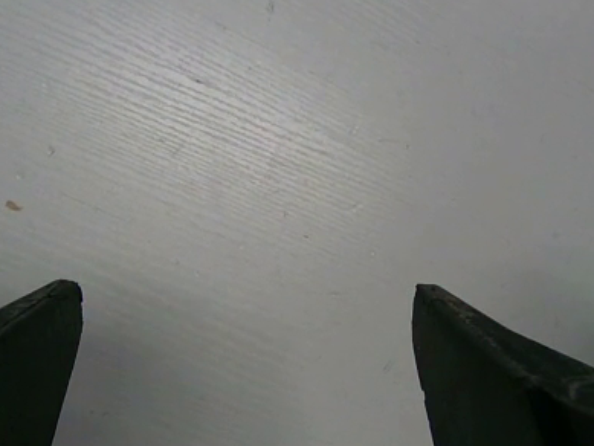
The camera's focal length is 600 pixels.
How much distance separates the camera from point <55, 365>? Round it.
13 centimetres
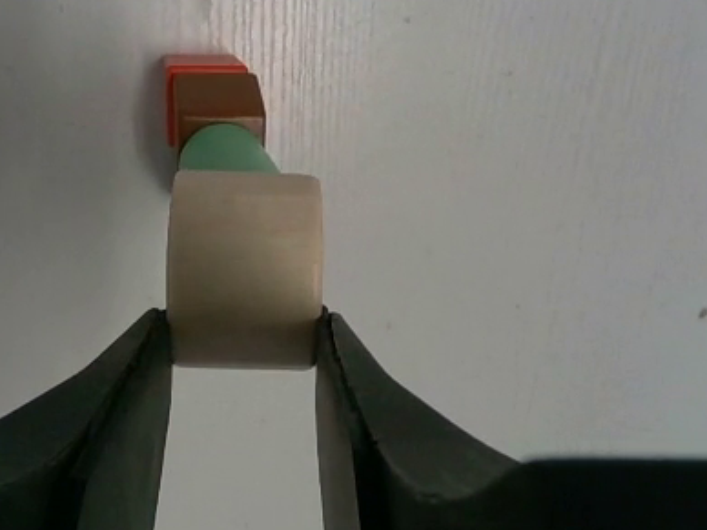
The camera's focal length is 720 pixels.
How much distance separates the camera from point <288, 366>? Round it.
14 centimetres
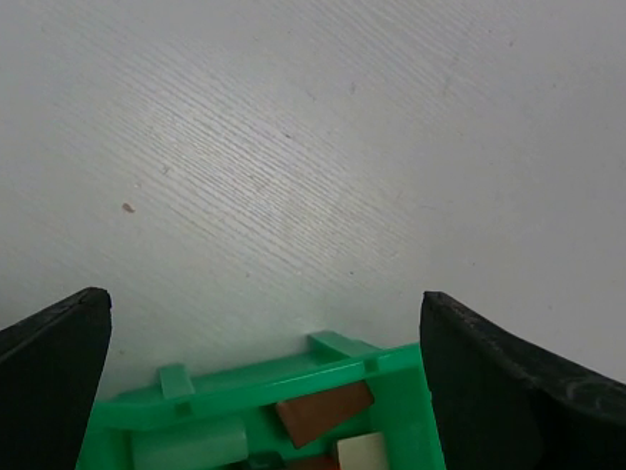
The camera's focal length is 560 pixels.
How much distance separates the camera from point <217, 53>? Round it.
32 centimetres
